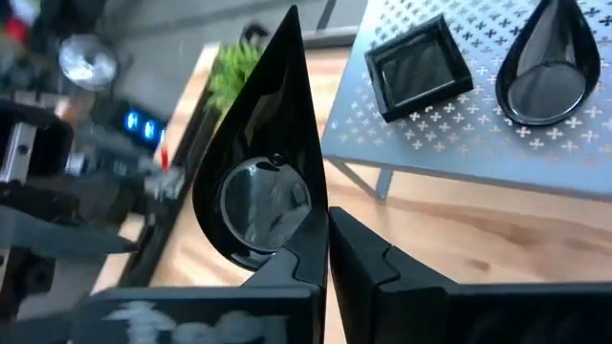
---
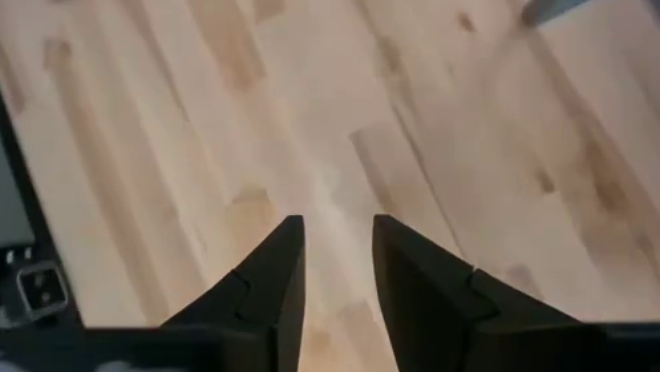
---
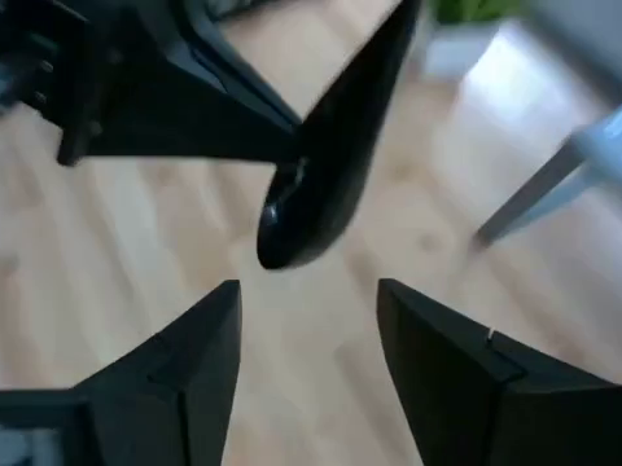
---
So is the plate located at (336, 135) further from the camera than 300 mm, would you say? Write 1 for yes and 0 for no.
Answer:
0
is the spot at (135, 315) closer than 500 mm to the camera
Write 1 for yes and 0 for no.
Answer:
1
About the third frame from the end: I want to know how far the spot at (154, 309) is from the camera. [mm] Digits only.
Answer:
33
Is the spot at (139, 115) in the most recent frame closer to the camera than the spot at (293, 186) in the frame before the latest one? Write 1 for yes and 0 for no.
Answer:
1
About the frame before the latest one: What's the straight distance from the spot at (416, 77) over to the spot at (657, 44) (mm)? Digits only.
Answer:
182
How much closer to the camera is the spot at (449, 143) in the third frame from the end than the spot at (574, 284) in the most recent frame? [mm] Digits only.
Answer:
158
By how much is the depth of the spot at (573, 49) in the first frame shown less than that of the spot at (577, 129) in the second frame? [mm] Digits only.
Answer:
163
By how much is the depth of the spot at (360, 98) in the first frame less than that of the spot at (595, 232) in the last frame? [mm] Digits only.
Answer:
123
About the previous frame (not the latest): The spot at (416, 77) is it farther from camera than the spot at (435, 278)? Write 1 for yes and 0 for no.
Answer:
1
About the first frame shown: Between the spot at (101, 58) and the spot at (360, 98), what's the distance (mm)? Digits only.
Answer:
3715
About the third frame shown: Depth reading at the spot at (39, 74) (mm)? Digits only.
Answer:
102
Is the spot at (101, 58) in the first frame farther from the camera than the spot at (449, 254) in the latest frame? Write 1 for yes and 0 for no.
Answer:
1
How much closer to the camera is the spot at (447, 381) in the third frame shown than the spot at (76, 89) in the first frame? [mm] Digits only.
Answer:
3046
